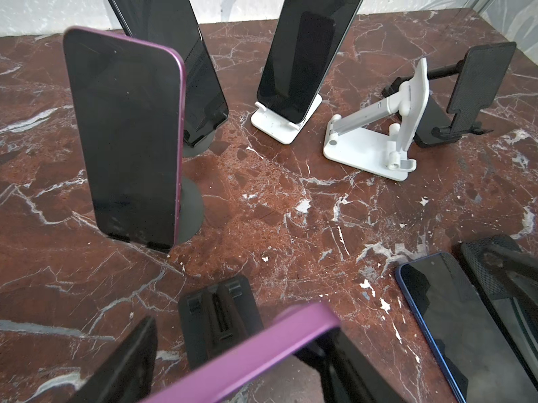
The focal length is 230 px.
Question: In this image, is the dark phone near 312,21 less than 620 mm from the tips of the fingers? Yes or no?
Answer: Yes

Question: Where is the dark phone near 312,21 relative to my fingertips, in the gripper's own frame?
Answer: 7.7 cm right; 13.6 cm up; 21.7 cm forward

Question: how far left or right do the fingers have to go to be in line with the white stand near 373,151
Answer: 18.4 cm right

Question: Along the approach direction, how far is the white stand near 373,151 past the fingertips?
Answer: Around 23.6 cm

